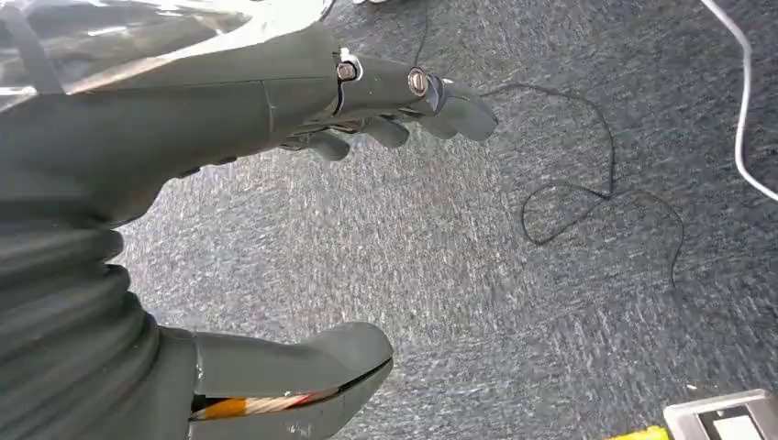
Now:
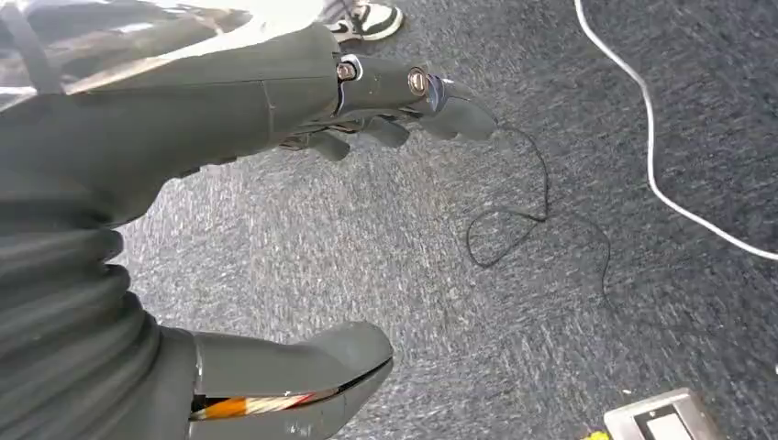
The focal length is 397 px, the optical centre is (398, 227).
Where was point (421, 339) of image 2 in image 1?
[465, 315]
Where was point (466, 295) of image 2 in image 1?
[516, 272]
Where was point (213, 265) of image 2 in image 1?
[252, 226]
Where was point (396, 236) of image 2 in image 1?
[443, 206]
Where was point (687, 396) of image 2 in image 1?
[763, 398]
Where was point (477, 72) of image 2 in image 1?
[540, 35]
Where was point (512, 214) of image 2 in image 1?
[572, 189]
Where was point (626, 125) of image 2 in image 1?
[711, 96]
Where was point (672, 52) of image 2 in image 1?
[775, 13]
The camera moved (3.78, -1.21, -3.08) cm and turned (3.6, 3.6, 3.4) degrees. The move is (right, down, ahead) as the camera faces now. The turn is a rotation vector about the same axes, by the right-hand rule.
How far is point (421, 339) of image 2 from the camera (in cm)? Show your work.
Same point in image 1: (465, 315)
Lens distortion: small
With the camera's turn undone = (465, 315) rotated by (-3.6, -3.6, -3.4) degrees = (446, 337)
Parallax in x = 446 - 421 = 25 px
Pixels from centre = 446 - 398 = 48 px
Depth = (focal length * move right - pixels from centre * move ahead) / parallax = (397 * 3.78 - 48 * (-3.08)) / 25 = (1500.66 - (-147.84)) / 25 = 1648.5 / 25 = 65.9 cm
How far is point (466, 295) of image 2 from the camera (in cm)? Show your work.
Same point in image 1: (516, 272)
Lens distortion: small
With the camera's turn undone = (516, 272) rotated by (-3.6, -3.6, -3.4) degrees = (493, 290)
Parallax in x = 493 - 466 = 27 px
Pixels from centre = 493 - 398 = 95 px
Depth = (focal length * move right - pixels from centre * move ahead) / parallax = (397 * 3.78 - 95 * (-3.08)) / 27 = (1500.66 - (-292.6)) / 27 = 1793.26 / 27 = 66.4 cm
